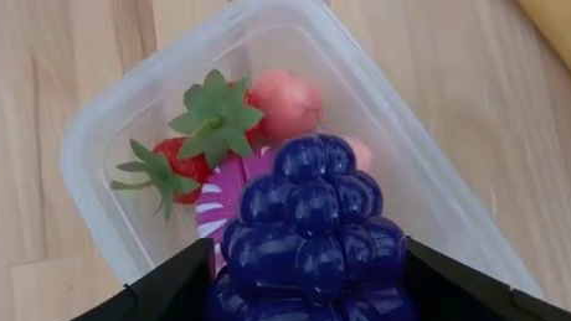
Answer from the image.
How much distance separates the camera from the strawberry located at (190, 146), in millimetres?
Somewhere near 164mm.
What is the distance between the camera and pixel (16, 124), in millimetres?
It's roughly 211mm from the lens.
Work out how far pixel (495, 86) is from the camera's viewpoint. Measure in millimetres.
Maybe 200mm.
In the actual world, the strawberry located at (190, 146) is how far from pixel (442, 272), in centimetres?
Straight line: 11.2cm.
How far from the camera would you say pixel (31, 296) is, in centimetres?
Around 19.5cm.
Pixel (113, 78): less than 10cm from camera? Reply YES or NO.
NO
